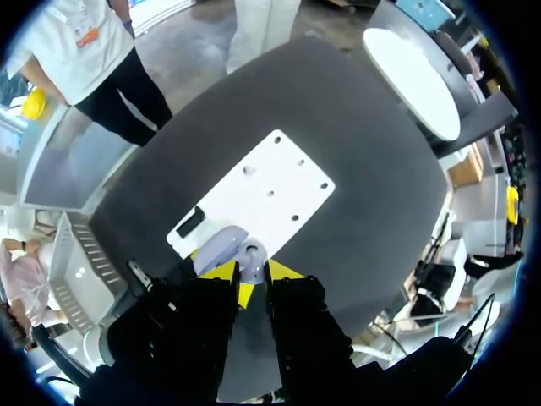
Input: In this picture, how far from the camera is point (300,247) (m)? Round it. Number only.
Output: 0.31
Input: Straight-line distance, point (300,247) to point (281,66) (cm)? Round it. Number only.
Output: 41
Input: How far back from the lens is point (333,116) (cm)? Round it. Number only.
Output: 34
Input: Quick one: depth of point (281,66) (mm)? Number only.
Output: 348
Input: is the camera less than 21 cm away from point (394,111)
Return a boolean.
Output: False
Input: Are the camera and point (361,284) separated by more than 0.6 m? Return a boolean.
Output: False
